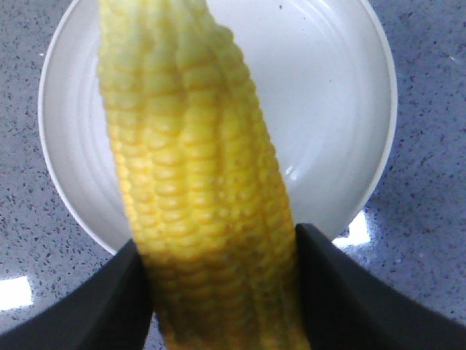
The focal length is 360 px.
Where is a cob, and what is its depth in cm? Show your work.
Position in the image: (202, 189)
Edge pixels: (121, 192), (275, 158)
Apparent span = √((275 − 121)² + (192 − 158)²) = 158 px
Real span ≈ 4.2 cm
Depth = focal length × real span / apparent span = 360 × 4.2 / 158 = 9.6 cm
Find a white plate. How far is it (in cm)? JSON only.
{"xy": [317, 55], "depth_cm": 20.6}
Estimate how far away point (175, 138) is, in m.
0.085
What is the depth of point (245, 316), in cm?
9.5
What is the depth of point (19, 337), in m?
0.063
